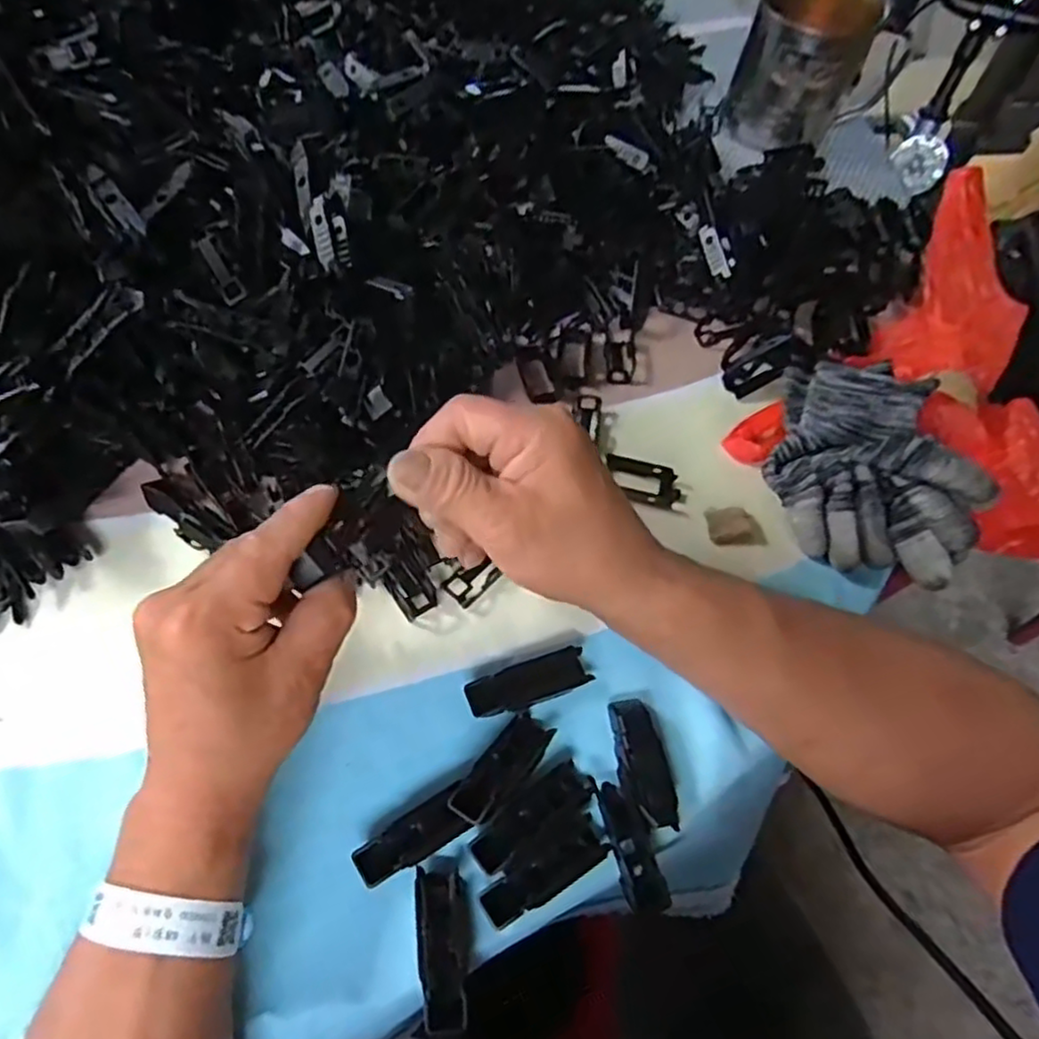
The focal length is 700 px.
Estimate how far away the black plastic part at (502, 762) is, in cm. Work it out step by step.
Edges: (541, 723), (463, 819)
Real size: about 6.1 cm
Size in the image = sqrt((541 - 463)^2 + (819 - 723)^2) = 124 px
Distance from the camera = focal length * real size / size in the image = 700 * 6.1 / 124 = 34.4 cm
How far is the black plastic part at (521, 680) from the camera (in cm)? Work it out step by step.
Edges: (469, 708), (584, 661)
Real size: about 6.6 cm
Size in the image = sqrt((584 - 469)^2 + (708 - 661)^2) = 124 px
Distance from the camera = focal length * real size / size in the image = 700 * 6.6 / 124 = 37.3 cm
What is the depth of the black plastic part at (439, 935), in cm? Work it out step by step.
Edges: (441, 858), (448, 1034)
Real size: about 8.0 cm
Size in the image = sqrt((448 - 441)^2 + (1034 - 858)^2) = 176 px
Distance from the camera = focal length * real size / size in the image = 700 * 8.0 / 176 = 31.8 cm
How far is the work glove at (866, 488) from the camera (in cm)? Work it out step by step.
Edges: (782, 439), (992, 502)
Real size: about 12.5 cm
Size in the image = sqrt((992 - 782)^2 + (502 - 439)^2) = 219 px
Distance from the camera = focal length * real size / size in the image = 700 * 12.5 / 219 = 40.0 cm
